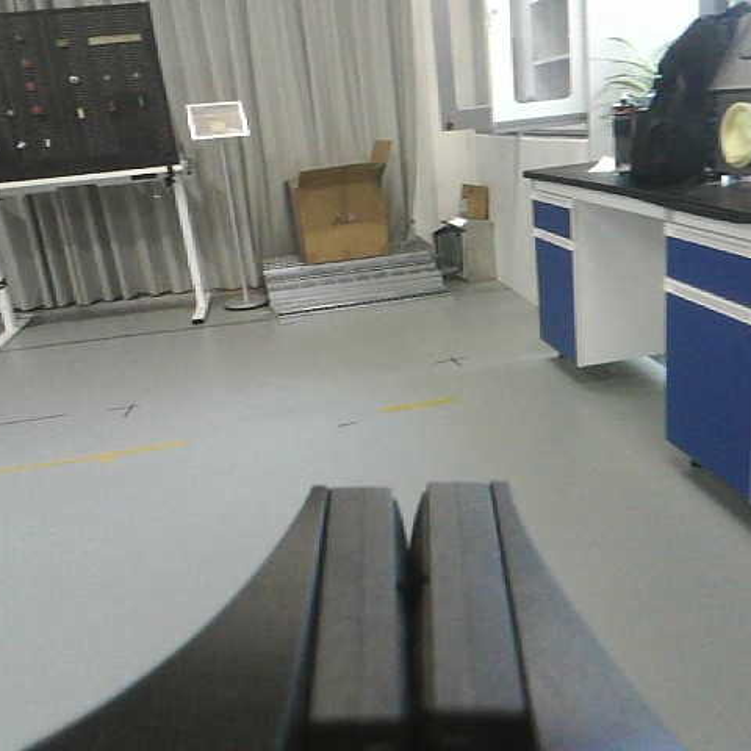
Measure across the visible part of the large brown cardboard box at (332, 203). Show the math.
Real size ≈ 53.0 cm
Edges: (293, 209), (386, 197)
Size in the image = √((386 - 293)² + (209 - 197)²) = 94 px
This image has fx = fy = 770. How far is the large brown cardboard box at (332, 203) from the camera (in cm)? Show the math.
Distance = focal length · real size / size in the image = 770 · 53.0 / 94 = 434.1 cm
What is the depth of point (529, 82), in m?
2.968
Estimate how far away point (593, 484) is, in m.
2.096
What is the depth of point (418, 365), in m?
3.190
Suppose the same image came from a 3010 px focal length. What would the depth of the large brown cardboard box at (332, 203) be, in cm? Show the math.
Distance = focal length · real size / size in the image = 3010 · 53.0 / 94 = 1697.1 cm
